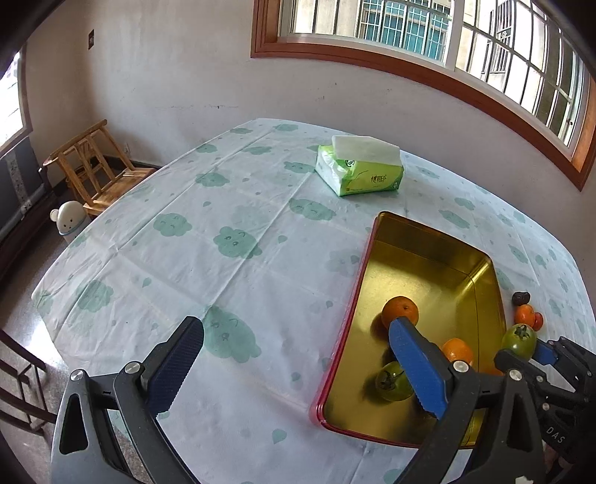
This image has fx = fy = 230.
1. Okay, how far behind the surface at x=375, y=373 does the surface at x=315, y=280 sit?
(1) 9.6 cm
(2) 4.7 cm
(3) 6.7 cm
(3)
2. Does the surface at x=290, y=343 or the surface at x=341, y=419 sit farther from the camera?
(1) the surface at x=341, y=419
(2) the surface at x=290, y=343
(2)
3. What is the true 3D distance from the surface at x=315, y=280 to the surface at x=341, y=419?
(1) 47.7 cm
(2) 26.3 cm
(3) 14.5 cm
(3)
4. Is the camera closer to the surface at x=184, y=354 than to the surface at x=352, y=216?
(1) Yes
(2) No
(1)
